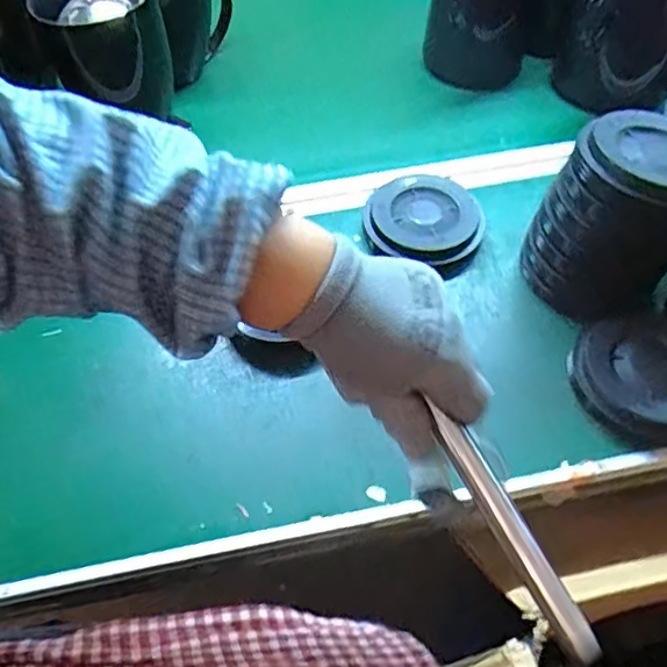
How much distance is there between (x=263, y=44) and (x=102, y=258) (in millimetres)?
789

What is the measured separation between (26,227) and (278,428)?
1.060 ft

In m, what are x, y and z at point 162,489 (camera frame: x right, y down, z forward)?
(-0.145, 0.131, 0.544)

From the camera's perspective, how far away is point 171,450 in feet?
1.844

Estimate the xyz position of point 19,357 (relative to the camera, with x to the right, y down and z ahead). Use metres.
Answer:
(-0.295, 0.022, 0.591)

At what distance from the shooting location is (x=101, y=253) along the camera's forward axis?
29.3cm

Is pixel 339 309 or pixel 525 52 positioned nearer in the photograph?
pixel 339 309

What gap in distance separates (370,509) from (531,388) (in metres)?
0.213

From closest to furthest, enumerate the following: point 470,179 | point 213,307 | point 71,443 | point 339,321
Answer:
1. point 213,307
2. point 339,321
3. point 71,443
4. point 470,179

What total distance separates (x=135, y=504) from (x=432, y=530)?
0.293 m

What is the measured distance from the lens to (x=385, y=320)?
328 mm

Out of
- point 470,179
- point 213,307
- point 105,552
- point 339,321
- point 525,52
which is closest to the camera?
point 213,307

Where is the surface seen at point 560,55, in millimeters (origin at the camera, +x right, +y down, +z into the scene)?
(288, -355, 826)

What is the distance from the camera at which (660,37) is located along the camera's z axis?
76.1cm

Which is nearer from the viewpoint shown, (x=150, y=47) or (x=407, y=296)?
(x=407, y=296)

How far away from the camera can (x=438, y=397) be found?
362 millimetres

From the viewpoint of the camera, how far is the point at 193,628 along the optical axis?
0.405m

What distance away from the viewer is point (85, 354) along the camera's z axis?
0.595m

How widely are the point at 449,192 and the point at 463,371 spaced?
37.6cm

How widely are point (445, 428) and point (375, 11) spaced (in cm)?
101.6

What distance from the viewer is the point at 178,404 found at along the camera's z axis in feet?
1.901

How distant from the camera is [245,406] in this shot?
1.890 ft

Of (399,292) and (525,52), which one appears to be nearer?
(399,292)
